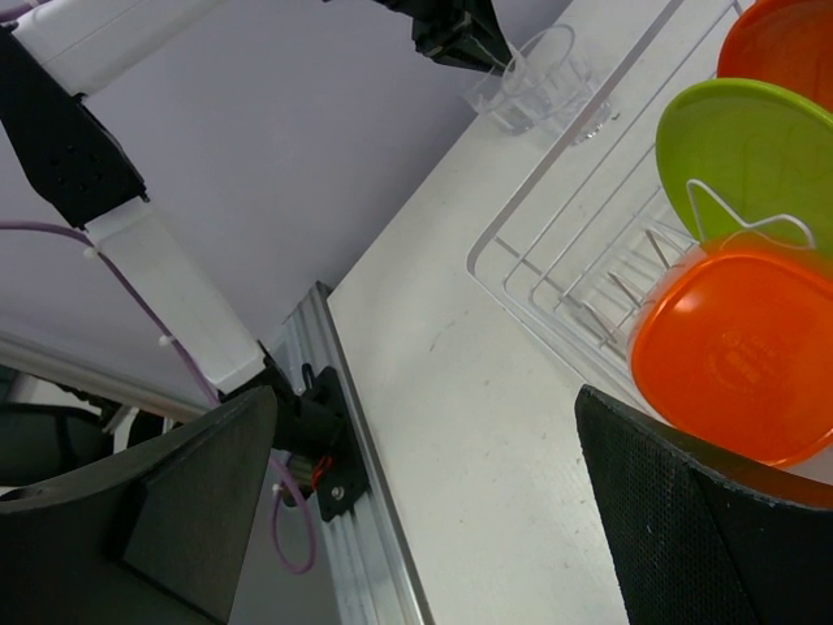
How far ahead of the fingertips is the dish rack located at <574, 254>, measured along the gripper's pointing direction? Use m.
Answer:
0.265
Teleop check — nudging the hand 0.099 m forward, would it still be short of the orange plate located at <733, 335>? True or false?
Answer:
false
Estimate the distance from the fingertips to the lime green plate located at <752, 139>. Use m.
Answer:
0.235
